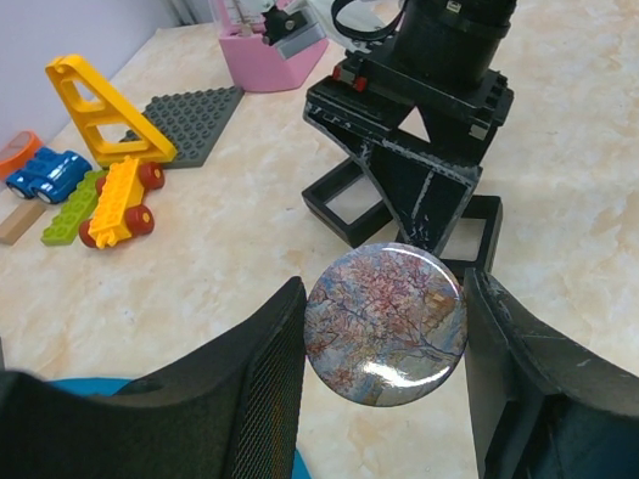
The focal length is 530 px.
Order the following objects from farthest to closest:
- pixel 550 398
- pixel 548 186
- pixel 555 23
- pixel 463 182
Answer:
pixel 555 23 → pixel 548 186 → pixel 463 182 → pixel 550 398

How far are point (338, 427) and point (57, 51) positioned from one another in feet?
2.107

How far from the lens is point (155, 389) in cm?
7.6

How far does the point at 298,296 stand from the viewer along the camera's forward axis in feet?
0.431

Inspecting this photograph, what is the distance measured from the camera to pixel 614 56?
45.4 centimetres

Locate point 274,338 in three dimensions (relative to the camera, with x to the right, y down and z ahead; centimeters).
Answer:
(-0.8, 1.8, 10.0)

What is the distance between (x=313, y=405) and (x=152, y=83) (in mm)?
554

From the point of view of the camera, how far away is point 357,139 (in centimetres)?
28.4

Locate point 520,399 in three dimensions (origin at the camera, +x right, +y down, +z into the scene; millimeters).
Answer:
(32, 26, 82)

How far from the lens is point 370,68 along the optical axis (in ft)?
0.936

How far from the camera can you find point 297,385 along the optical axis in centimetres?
12.1

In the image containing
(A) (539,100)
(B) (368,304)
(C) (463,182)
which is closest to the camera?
(B) (368,304)

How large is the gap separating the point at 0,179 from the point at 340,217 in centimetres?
45.3

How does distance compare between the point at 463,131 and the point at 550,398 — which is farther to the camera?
the point at 463,131

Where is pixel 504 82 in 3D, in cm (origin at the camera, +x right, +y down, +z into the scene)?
(11.9, -10.1, 32.2)

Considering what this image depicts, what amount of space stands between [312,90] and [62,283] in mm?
352

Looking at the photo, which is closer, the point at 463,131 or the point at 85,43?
the point at 463,131

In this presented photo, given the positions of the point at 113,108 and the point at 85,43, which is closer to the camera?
the point at 113,108

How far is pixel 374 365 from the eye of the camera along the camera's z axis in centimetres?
13.1

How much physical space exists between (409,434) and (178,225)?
304mm

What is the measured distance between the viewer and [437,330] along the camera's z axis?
13.0cm

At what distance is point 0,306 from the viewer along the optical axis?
52.5 centimetres

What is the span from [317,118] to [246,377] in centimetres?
21.9
